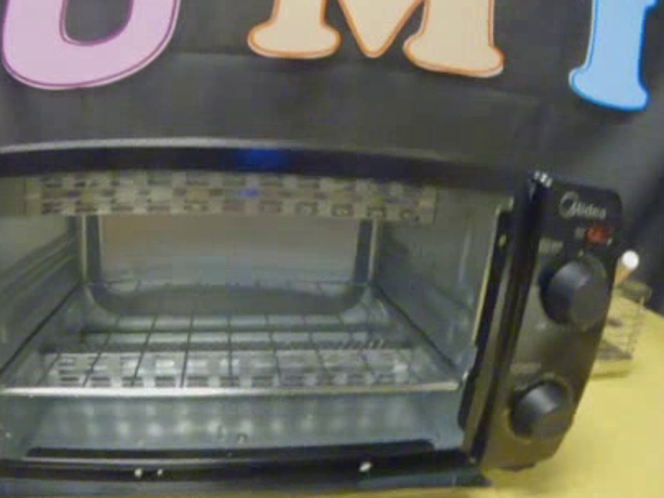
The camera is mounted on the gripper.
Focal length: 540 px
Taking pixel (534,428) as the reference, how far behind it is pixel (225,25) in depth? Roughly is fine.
The gap is 0.40 m.
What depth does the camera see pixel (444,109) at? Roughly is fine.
Roughly 0.72 m from the viewpoint.
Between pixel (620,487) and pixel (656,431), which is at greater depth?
Looks like pixel (656,431).
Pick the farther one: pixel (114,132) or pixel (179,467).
Pixel (114,132), I'd say.
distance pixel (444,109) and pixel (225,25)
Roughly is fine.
Looks like 0.32 m.
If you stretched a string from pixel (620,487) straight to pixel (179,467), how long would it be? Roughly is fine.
Just about 0.28 m.
